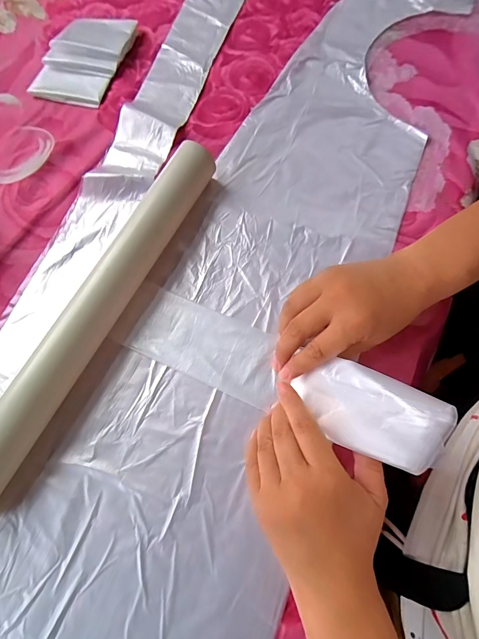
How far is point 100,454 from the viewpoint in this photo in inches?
10.62

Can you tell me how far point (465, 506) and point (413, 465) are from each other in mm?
123

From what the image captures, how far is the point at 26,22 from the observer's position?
0.422 meters

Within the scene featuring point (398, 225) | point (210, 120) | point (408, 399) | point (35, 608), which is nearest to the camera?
point (408, 399)

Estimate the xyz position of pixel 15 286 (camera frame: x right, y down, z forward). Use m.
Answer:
(-0.210, -0.030, 0.319)

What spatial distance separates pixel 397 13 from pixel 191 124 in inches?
10.76

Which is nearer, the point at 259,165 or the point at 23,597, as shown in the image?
the point at 23,597

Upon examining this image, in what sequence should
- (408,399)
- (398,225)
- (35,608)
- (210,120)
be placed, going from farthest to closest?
(210,120)
(398,225)
(35,608)
(408,399)

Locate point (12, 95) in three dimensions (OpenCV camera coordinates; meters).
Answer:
(-0.252, -0.249, 0.387)

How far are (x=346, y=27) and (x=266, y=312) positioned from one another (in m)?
0.350

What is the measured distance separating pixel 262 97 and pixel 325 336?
29.0cm

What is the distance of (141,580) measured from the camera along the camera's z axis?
24.1 centimetres

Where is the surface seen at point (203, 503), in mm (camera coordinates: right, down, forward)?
(-28, 143, 257)

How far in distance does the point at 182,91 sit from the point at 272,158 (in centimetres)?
13.2

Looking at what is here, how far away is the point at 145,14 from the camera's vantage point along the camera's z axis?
1.362 feet

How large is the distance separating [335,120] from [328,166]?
0.060 meters

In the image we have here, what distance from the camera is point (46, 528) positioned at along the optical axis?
0.832 feet

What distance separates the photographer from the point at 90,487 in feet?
0.857

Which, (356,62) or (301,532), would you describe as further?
(356,62)

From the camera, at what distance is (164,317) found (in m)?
0.303

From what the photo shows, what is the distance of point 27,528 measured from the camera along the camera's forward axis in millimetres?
255

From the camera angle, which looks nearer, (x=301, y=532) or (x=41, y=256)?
(x=301, y=532)

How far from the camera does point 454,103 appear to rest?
361mm
